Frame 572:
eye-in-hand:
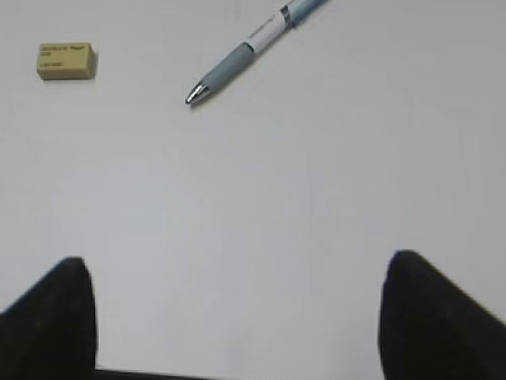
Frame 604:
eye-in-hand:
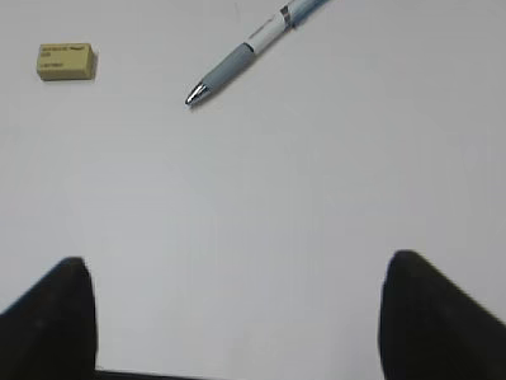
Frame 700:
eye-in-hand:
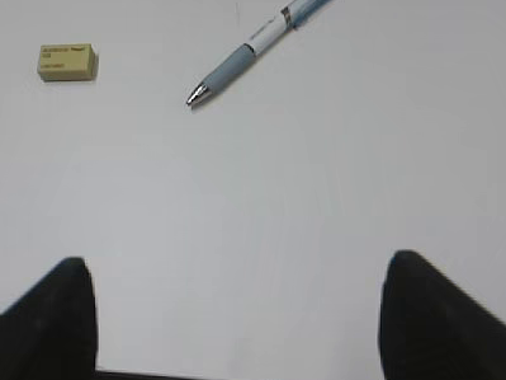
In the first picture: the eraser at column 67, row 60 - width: 2.3 centimeters.
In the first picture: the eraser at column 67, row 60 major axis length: 3.6 centimeters.
